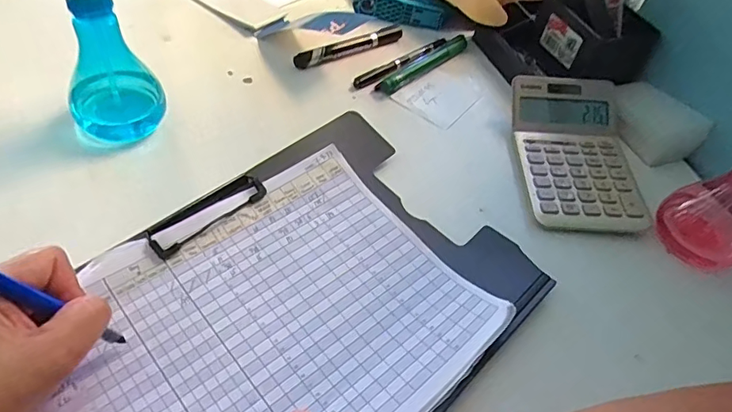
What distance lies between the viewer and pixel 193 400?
316 mm

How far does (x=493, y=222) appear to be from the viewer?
43.8cm

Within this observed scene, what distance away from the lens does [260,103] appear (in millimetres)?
502

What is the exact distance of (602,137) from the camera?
1.662ft

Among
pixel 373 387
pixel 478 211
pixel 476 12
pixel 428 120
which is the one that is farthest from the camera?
pixel 476 12

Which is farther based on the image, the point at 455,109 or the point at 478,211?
the point at 455,109

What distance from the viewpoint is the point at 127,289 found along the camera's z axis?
35.1 cm

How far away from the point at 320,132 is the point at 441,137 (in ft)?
0.403

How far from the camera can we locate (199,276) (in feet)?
1.203

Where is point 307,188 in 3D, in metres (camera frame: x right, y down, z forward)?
(-0.049, -0.014, 0.426)

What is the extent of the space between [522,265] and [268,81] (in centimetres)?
30.8

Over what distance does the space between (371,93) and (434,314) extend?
254 mm

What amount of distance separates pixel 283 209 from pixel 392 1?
1.066 feet

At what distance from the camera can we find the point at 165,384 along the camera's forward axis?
31.9 cm

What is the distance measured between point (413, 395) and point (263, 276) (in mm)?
137

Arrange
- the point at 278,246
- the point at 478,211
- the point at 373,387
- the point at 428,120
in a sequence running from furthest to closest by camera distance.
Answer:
1. the point at 428,120
2. the point at 478,211
3. the point at 278,246
4. the point at 373,387

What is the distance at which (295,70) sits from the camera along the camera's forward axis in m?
0.536

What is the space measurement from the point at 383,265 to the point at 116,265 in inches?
7.62

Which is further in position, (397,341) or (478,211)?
(478,211)

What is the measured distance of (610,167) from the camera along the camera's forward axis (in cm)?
48.2

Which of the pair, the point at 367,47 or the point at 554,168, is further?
the point at 367,47

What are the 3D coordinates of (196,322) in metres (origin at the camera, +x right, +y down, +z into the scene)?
(-0.116, 0.080, 0.347)

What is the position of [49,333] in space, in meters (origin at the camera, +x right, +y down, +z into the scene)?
(-0.160, 0.065, 0.256)
